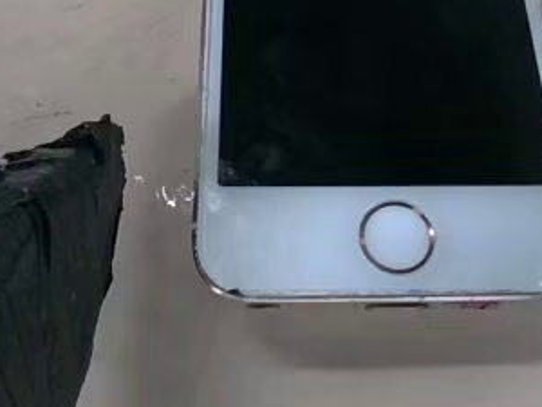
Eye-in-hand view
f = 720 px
Side to side, the width of the home button @ <396, 234> is about 1.0 centimetres.
The white smartphone @ <389, 161> is at a depth of 10.3 centimetres.
